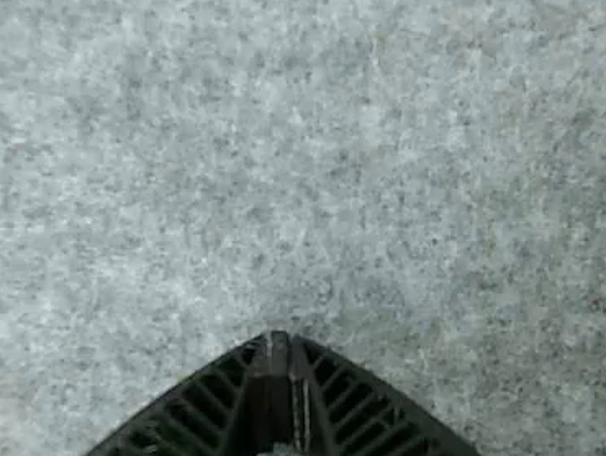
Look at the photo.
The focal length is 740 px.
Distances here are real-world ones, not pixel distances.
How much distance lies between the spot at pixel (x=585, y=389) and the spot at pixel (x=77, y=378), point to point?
8.6cm

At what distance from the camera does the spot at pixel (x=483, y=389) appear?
12.3cm

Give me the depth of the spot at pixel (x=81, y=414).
13.1cm

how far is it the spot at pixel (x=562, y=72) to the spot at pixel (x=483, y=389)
5.4cm

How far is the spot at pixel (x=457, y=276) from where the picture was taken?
12.4cm

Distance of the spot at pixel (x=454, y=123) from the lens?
12.5cm

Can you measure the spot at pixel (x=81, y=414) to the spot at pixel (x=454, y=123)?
8.1cm

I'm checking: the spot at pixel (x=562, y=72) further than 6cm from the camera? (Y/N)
Y

